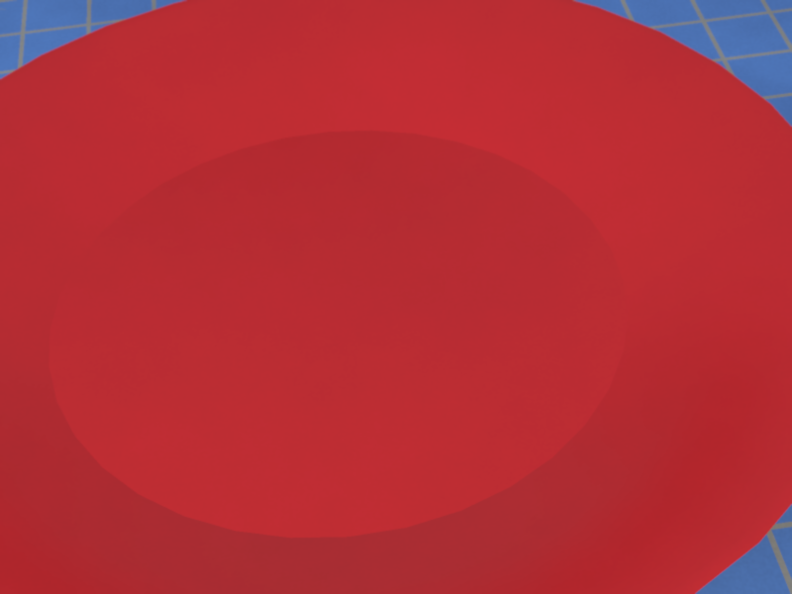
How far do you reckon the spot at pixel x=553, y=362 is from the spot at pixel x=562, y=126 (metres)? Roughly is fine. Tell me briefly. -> Roughly 0.08 metres in a straight line.
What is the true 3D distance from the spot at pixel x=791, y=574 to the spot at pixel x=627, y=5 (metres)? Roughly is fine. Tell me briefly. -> Around 0.20 metres, point to point.
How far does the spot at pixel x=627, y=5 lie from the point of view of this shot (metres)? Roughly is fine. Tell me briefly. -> Close to 0.42 metres.
